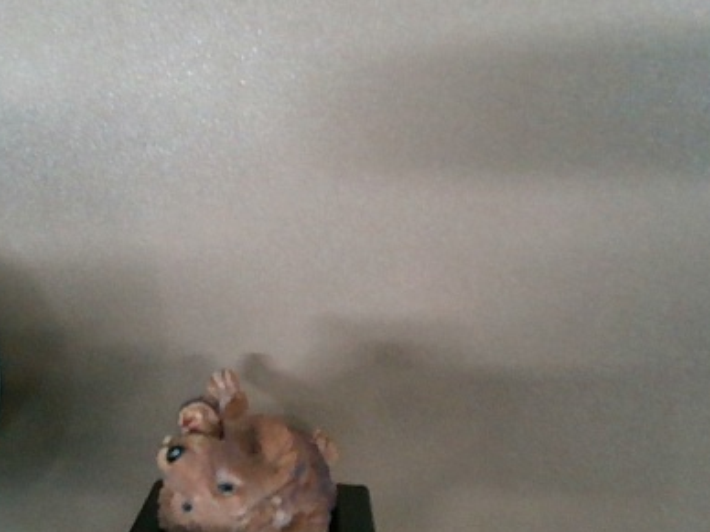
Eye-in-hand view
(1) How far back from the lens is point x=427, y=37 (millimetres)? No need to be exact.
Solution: 177 mm.
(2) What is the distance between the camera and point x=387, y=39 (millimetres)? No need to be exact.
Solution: 178 mm.
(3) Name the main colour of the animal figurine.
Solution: The animal figurine is mainly brown.
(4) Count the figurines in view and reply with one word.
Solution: One
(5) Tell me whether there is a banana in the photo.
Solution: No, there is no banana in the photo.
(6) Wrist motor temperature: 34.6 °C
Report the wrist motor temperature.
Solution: The wrist motor temperature is 34.6 °C.
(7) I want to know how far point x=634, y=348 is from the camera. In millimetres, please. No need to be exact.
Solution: 192 mm.
